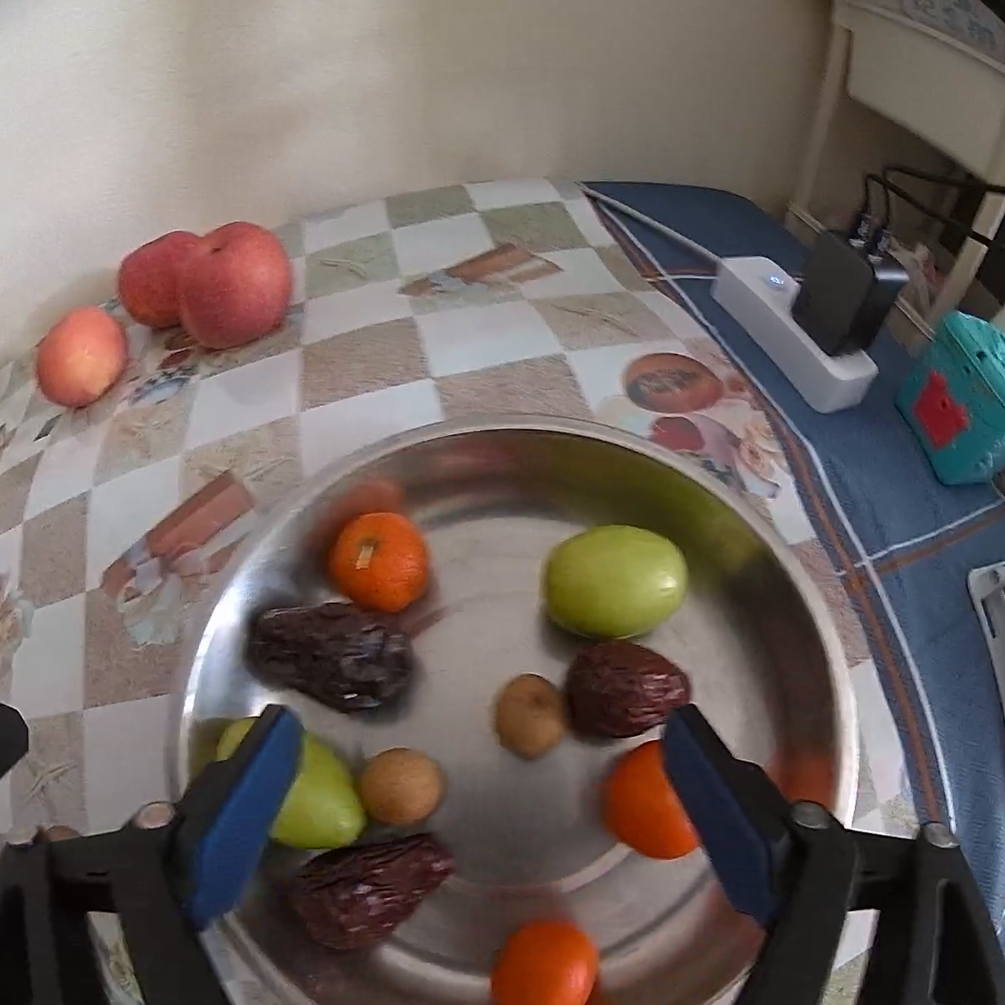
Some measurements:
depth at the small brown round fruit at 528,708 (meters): 0.15
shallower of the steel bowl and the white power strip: steel bowl
